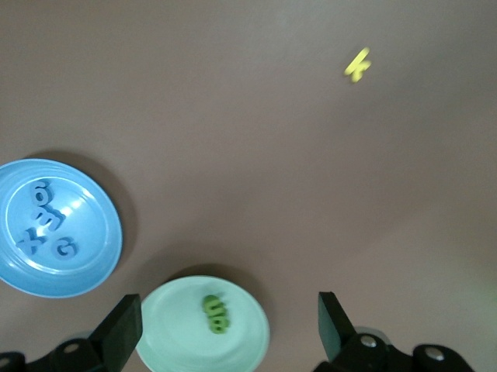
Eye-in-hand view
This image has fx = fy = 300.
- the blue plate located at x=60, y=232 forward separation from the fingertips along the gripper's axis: 9.6 inches.
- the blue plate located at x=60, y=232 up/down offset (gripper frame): Down by 1.2 inches.
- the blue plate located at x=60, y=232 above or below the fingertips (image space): Above.
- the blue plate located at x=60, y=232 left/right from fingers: Left by 9.7 inches.
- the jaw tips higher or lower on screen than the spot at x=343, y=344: Higher.
